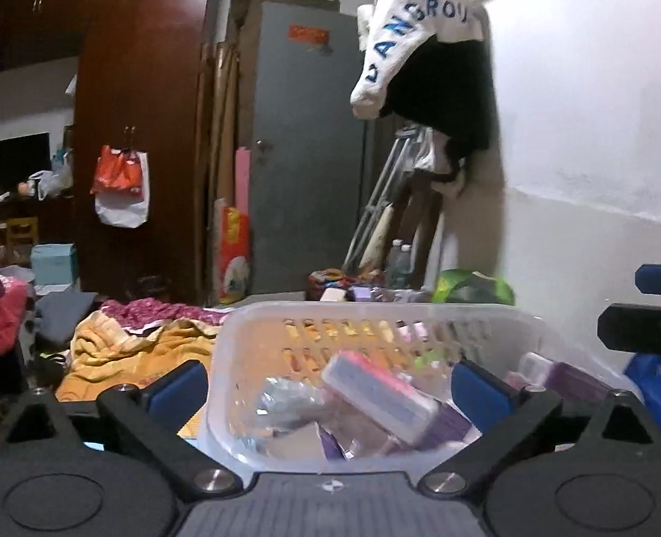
Estimate the distance between the camera and the translucent white plastic basket at column 245, row 323. (Unit: m) Round it. Answer in JSON. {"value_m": 0.3}
Estimate depth: point column 279, row 125. (Unit: m) Round it. Answer in JSON. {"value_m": 2.4}
Checking: how far is point column 58, row 130 from my camera right now? (Unit: m) Round it. Answer in JSON. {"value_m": 2.2}
If I drew a straight line from point column 279, row 125 to the translucent white plastic basket at column 245, row 323, how long would it be? (Unit: m) Round it. Answer in JSON. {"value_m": 2.3}
distance point column 315, row 395 and point column 360, row 237
(Unit: m) Round it. Answer in JSON. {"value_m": 1.7}
Depth-wise, how much farther is point column 327, row 117 than point column 76, row 223? (Unit: m) Round it. Answer in JSON. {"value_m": 0.5}
